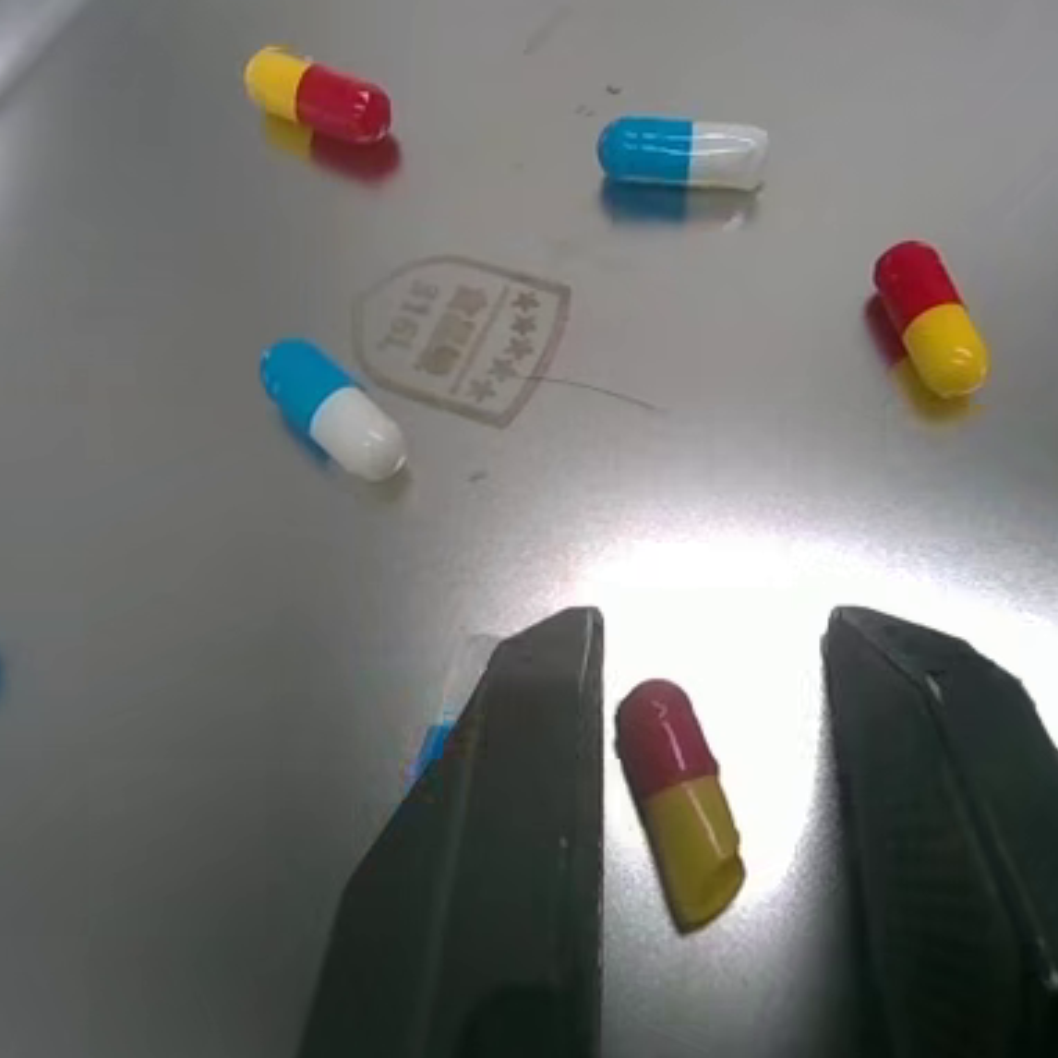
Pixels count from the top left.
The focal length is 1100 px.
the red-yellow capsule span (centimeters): 2.1
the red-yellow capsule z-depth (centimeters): 9.5
